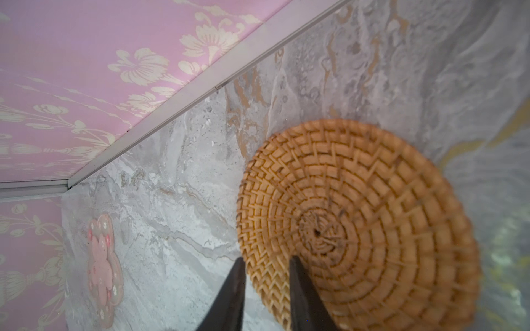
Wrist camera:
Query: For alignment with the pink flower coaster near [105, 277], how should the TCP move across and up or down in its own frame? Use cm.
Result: Left by 23.6 cm and down by 18.2 cm.
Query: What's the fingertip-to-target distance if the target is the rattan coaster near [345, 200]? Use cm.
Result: 5.1 cm.
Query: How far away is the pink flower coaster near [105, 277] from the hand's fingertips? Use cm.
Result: 32.0 cm.
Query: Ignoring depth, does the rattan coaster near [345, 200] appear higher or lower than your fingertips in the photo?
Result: Higher.
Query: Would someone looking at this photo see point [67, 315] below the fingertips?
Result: Yes.
